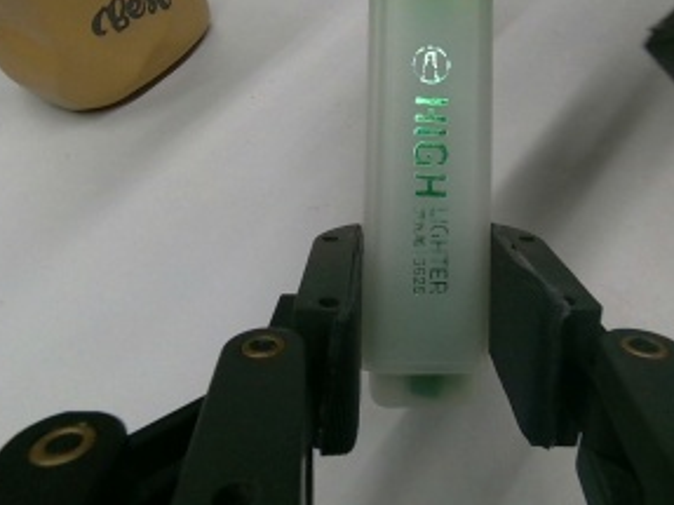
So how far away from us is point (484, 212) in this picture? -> ~3.5 in
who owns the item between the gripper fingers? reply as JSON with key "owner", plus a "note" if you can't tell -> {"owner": null, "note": "can't tell from the photo"}
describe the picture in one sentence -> A black two-finger gripper is closed around a pale translucent highlighter with green lettering over a white surface, with part of a tan object with dark lettering at the top left.
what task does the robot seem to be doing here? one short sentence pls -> It seems to be gripping a highlighter, likely to pick it up or move it.
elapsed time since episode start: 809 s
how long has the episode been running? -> 809 s
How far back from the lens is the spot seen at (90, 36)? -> ~7.5 in
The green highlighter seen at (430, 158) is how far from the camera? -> ~3.4 in
